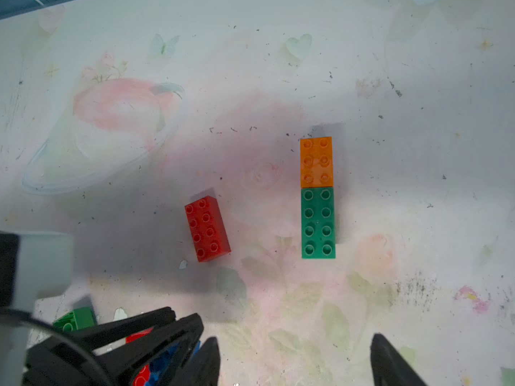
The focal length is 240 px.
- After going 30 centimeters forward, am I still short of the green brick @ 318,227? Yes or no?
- no
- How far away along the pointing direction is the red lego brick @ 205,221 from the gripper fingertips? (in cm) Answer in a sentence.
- Along the tool axis, the red lego brick @ 205,221 sits beyond the tool tip by 17.6 centimeters.
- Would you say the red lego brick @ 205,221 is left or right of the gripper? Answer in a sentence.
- Relative to the gripper, the red lego brick @ 205,221 is on the left.
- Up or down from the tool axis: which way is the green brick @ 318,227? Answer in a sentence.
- In the gripper frame, the vertical direction toward the green brick @ 318,227 is down.
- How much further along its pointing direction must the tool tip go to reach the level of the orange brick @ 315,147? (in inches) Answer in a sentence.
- The axial distance from the jaws to the orange brick @ 315,147 is 7.2 inches.
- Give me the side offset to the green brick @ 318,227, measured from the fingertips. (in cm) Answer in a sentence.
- For the fingers to line up with the green brick @ 318,227, the hand should shift 2.6 centimeters to the right.
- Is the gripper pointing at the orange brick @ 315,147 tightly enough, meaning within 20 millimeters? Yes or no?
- no
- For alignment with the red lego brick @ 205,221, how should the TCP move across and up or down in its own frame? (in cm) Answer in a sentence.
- The sideways and vertical offset from the gripper's axis to the red lego brick @ 205,221 is 9.7 centimeters to the left and 4.8 centimeters down.
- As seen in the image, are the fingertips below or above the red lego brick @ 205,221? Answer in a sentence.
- The fingertips appear below the red lego brick @ 205,221 in the image.
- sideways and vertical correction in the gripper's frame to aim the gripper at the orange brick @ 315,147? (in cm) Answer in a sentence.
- To center the orange brick @ 315,147 on the tool axis, the gripper moves 2.5 centimeters to the right and 2.8 centimeters up.
